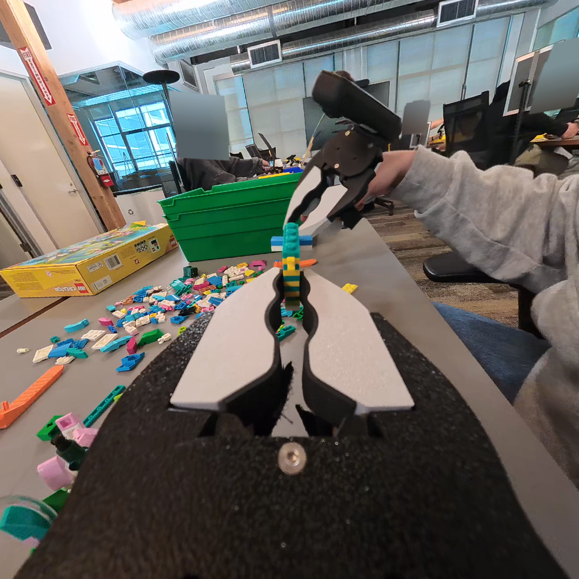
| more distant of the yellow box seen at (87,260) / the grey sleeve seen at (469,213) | yellow box |
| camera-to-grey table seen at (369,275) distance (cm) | 35.1 |
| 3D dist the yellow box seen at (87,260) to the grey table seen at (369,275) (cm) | 47.7 |
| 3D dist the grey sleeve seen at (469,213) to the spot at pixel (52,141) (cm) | 570.9 |
